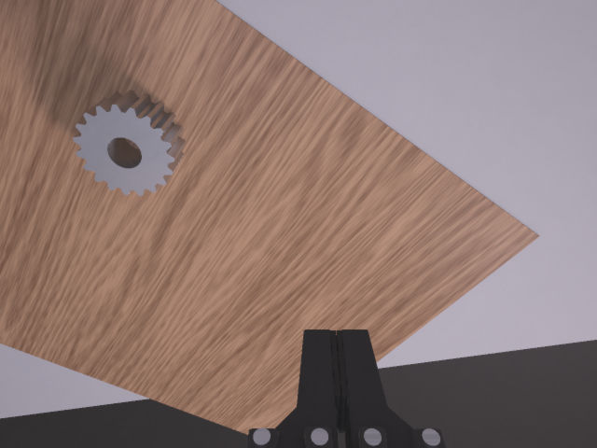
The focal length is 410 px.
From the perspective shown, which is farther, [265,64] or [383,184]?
[383,184]

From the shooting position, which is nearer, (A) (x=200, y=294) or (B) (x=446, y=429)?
(A) (x=200, y=294)

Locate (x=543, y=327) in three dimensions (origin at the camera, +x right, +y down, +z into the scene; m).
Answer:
(0.149, 0.063, 0.247)

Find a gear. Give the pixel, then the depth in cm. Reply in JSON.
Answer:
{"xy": [119, 153], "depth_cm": 17.6}

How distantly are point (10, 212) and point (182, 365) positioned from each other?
0.460 ft

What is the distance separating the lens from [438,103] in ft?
0.563

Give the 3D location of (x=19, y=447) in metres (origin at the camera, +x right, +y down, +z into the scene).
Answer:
(-1.218, 0.974, 1.773)

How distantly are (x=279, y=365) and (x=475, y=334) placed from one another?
127 millimetres

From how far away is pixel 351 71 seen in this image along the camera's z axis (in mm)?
165

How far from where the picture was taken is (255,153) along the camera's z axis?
0.609ft

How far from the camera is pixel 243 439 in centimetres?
168.9

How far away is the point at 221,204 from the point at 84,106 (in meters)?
0.073

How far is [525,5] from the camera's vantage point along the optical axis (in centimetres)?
15.0

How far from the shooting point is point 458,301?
237 mm

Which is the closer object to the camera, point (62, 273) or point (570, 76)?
point (570, 76)

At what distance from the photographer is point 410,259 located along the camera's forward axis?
219 mm

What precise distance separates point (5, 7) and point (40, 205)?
9.1 centimetres

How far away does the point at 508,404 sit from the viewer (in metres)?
1.506
